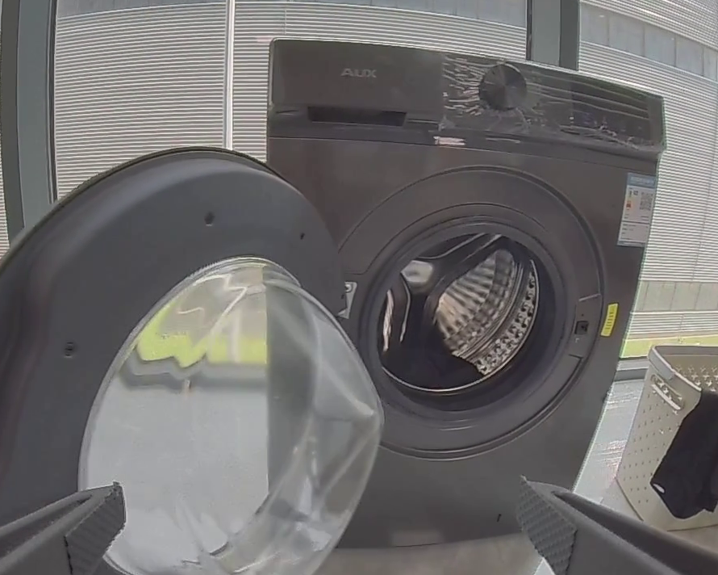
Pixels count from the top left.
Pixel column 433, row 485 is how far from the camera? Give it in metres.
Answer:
0.690 metres
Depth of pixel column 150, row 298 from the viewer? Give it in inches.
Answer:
9.8 inches
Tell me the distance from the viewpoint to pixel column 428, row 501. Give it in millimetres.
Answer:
701 millimetres
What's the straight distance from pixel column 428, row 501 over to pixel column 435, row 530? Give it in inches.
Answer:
3.4 inches
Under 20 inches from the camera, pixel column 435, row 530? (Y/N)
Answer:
N
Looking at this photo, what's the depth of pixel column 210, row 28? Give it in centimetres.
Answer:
100.0 centimetres
